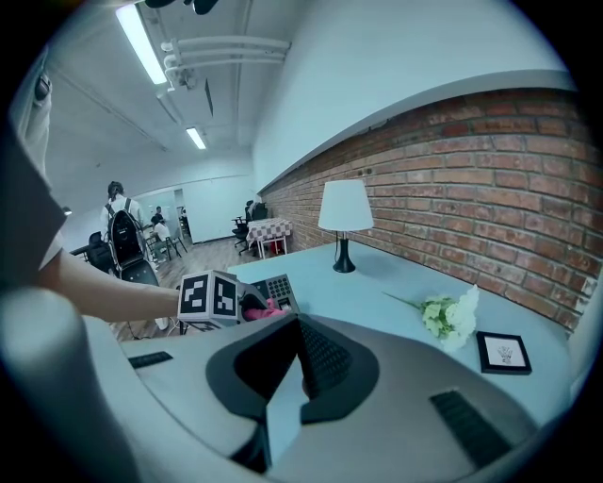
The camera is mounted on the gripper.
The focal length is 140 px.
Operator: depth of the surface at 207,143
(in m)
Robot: Roughly 3.318 m.
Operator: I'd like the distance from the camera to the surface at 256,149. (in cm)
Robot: That's 307.8 cm.
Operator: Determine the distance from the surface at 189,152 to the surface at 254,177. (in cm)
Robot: They're about 228.7 cm apart.
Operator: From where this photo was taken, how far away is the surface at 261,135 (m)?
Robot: The surface at 261,135 sits about 2.393 m away.
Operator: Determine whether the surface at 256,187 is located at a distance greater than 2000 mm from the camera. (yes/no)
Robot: Yes.
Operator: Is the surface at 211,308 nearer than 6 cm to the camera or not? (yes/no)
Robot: No.
